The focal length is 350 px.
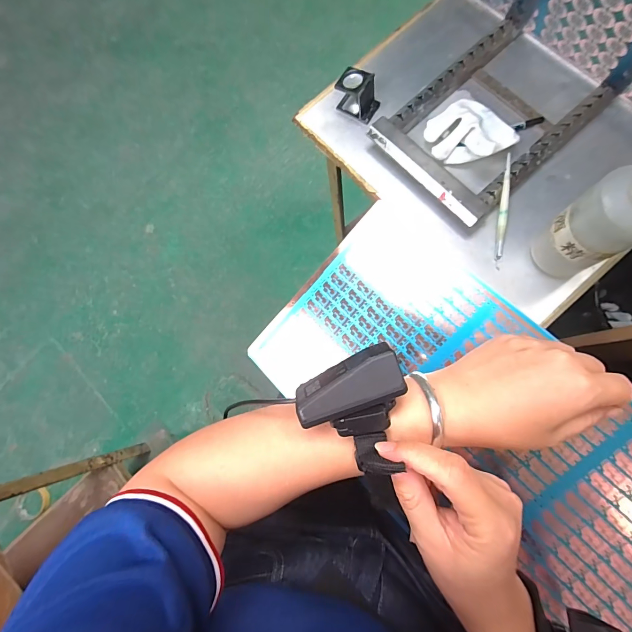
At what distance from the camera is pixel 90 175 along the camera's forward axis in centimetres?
114.4

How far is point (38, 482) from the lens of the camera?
2.060 feet

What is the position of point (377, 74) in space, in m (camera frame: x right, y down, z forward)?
(0.095, -0.370, 0.534)

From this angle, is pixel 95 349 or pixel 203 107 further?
pixel 203 107

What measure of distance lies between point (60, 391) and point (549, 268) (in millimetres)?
1224

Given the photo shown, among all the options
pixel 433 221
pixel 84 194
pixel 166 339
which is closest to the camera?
pixel 433 221

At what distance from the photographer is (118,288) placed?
1.063 m

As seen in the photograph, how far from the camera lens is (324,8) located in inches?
46.13

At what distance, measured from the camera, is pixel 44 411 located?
1009mm

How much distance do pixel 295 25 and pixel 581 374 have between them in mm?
1414

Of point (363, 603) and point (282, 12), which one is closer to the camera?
point (363, 603)

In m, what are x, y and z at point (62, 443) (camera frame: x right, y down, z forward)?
(-0.711, 0.359, 0.977)

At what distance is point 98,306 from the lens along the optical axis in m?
1.060

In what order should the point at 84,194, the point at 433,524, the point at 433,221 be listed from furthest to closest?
the point at 84,194, the point at 433,221, the point at 433,524

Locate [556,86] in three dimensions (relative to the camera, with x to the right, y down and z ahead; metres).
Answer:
(0.343, -0.327, 0.495)

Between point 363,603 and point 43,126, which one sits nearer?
point 363,603

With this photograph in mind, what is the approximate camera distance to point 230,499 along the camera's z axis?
0.762 ft

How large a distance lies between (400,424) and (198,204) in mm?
1048

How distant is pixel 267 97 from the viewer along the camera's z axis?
1.139m

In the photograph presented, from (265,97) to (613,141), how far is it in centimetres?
99.5

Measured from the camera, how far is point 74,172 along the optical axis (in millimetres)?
1151

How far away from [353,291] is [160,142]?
41.84 inches

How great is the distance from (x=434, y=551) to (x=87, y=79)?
160.5 centimetres
